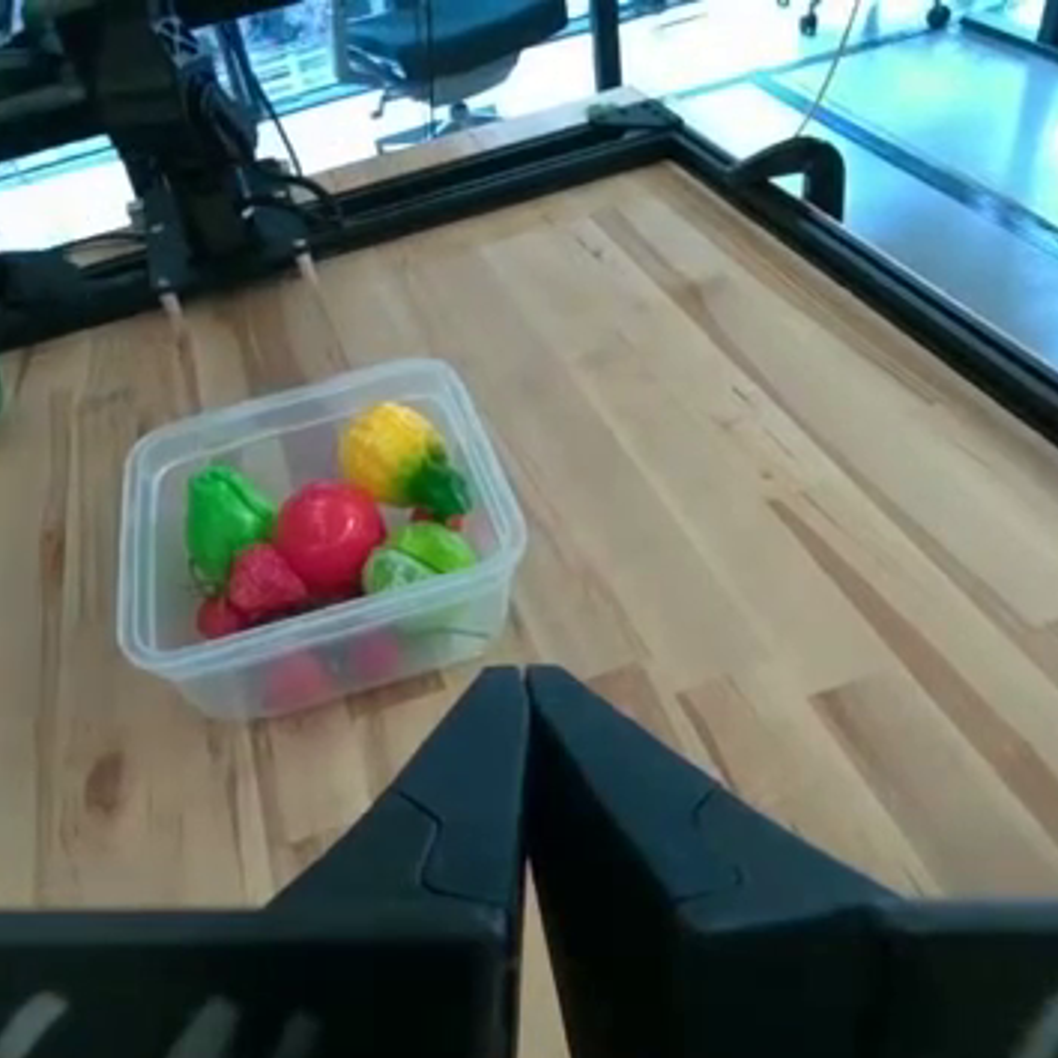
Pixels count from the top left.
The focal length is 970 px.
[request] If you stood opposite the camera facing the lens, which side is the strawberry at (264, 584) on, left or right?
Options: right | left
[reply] right
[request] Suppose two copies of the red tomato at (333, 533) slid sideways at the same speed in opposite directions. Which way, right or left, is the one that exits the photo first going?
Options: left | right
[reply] left
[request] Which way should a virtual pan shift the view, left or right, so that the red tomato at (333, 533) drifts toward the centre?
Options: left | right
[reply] left
